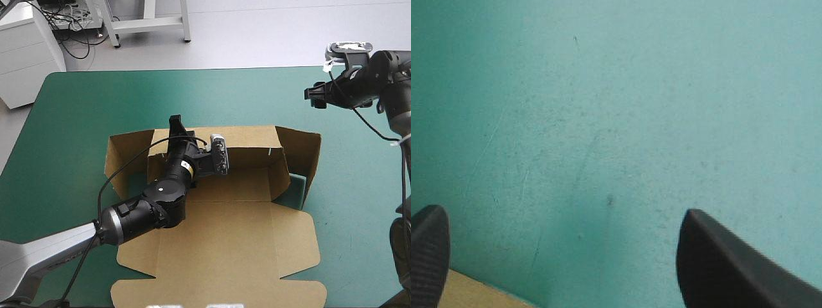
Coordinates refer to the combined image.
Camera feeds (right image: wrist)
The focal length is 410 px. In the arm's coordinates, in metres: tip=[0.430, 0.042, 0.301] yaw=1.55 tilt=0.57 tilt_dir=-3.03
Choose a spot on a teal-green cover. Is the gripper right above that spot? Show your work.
Teal-green cover: pixel (627, 72)
Where the gripper would land: (580, 223)
Error right in the picture ≈ 0.039 m
Error up in the picture ≈ 0.129 m
Picture right, in the arm's axes = (cos(yaw), sin(yaw)) = (cos(1.55), sin(1.55)) = (0.021, 1.000)
Picture up, in the arm's axes = (-sin(yaw), cos(yaw)) = (-1.000, 0.021)
Move = error right × picture right + error up × picture up = 0.039 × (0.021, 1.000) + 0.129 × (-1.000, 0.021) = (-0.128, 0.042) m
Target = tip + move = (0.430, 0.042) + (-0.128, 0.042) = (0.302, 0.084) m
Length of the move = √((-0.128)² + 0.042²) = 0.135 m
Lined up (within 0.02 m)? 0.135 ≥ 0.02, so no
